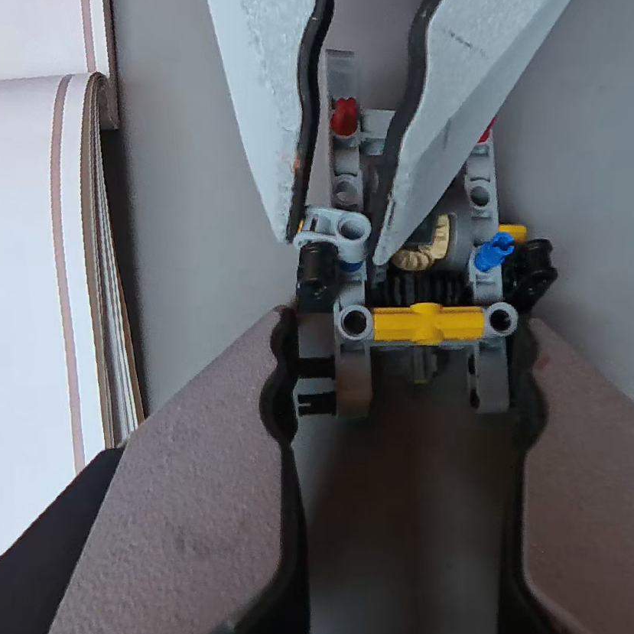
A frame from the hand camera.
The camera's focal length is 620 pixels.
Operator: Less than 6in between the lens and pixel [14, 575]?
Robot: yes
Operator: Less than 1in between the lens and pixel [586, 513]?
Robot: no
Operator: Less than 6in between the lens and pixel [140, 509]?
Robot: yes
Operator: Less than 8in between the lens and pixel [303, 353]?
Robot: yes
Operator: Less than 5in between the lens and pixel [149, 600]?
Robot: yes
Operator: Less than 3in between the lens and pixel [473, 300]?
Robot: no
